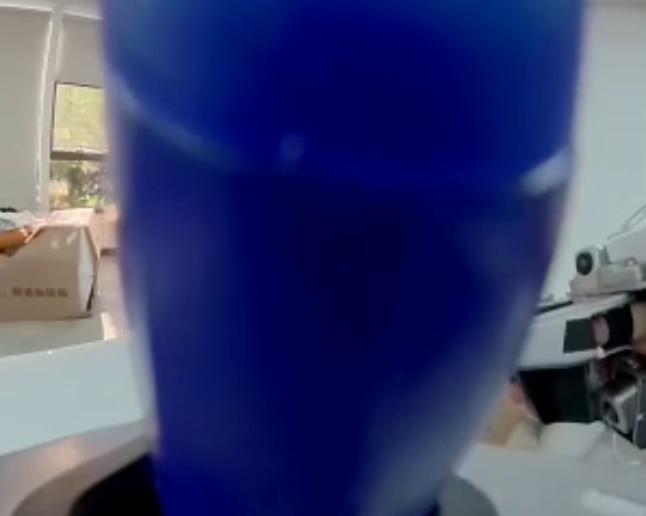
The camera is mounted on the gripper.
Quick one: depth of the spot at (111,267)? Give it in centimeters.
Roughly 278.7 centimeters.

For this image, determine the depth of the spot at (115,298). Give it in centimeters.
It's 219.8 centimeters away.

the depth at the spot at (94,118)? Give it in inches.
I'd estimate 110.9 inches.

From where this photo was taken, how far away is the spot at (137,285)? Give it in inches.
Somewhere near 2.2 inches.

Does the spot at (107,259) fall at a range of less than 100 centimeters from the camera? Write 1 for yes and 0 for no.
0

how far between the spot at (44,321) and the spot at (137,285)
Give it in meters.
Estimated: 2.364 meters.

